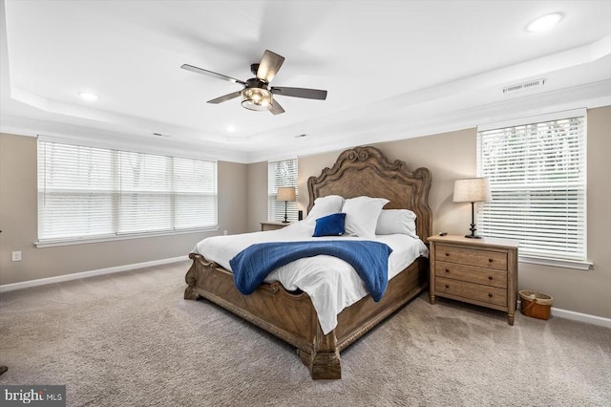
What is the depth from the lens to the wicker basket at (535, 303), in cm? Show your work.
Opposite edges: (519, 302), (552, 302)
Physical size across the view ~ 33.3 cm
Size in pixels = 552 - 519 = 33 px
Focal length ~ 260 px
Distance from the camera = focal length * physical size / size in pixels = 260 * 33.3 / 33 = 262.4 cm
